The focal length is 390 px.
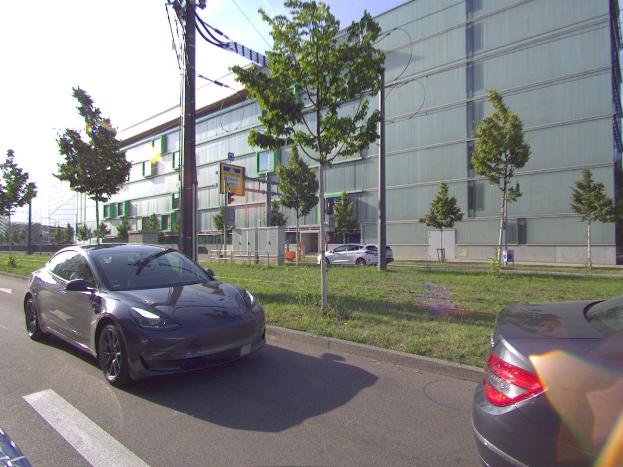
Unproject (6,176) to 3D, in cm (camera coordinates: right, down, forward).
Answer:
(-1678, -302, 2063)

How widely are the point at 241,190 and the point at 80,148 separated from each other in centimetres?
1800

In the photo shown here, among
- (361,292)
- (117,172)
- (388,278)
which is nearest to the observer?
(361,292)

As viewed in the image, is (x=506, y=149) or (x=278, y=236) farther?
(x=278, y=236)

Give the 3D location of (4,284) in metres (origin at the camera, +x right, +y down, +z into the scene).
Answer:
(-11.06, 1.79, 13.53)

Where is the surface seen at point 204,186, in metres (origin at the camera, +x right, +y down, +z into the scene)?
(-17.63, -7.54, 63.27)

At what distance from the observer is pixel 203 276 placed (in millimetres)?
5455

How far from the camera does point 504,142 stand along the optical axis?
1510cm

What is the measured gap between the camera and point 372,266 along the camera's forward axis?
67.7 feet

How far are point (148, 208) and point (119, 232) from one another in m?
7.68

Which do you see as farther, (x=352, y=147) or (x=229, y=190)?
(x=229, y=190)

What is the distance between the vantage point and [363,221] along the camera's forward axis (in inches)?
1717

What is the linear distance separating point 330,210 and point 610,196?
68.5ft

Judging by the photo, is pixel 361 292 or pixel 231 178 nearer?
pixel 361 292

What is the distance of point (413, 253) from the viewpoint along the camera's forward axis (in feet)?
130

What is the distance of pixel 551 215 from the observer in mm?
32299

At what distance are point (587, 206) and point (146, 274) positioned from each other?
96.0ft

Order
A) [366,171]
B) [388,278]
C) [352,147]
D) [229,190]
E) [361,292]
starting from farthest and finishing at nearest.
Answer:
[366,171]
[229,190]
[388,278]
[361,292]
[352,147]

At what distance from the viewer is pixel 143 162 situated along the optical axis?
75.5m

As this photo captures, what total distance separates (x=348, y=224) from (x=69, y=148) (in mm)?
28052

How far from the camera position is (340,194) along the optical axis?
45.4 metres

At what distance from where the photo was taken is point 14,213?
21.3m

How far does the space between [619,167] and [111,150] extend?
36949 millimetres
